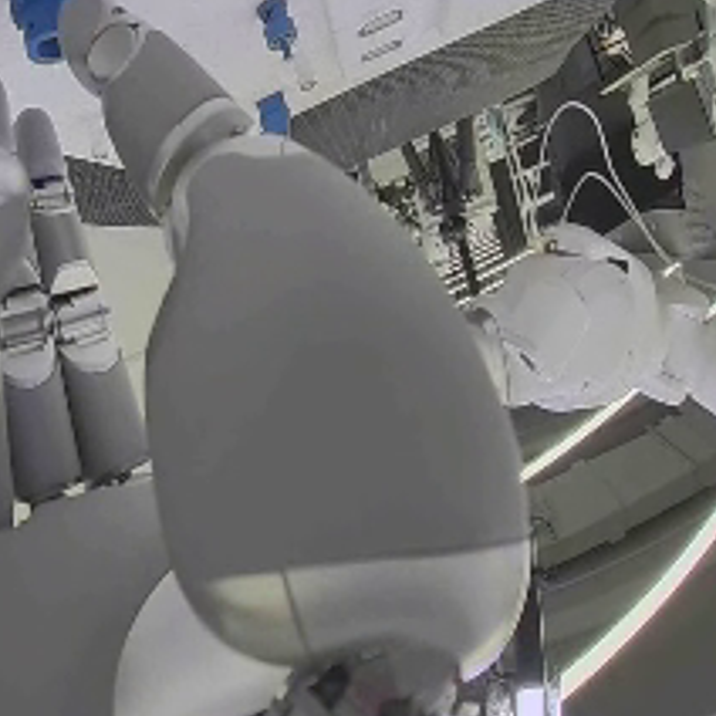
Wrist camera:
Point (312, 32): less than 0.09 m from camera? no
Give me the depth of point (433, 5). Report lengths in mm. Depth: 220 mm.
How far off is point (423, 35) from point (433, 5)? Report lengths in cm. Somewhere around 4.0 cm.
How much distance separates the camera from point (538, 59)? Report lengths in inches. The camera is 19.6 in from point (538, 59).
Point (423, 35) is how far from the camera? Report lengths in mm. Estimated at 259 mm.
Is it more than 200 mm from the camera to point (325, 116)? yes
